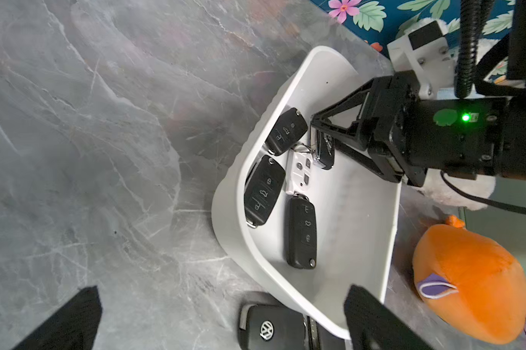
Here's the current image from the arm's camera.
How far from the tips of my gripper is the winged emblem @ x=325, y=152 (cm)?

23.4 centimeters

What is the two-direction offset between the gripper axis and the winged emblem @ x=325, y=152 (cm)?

right by 11.2 centimeters and down by 4.2 centimeters

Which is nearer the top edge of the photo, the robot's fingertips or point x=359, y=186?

point x=359, y=186

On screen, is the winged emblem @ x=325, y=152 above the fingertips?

yes

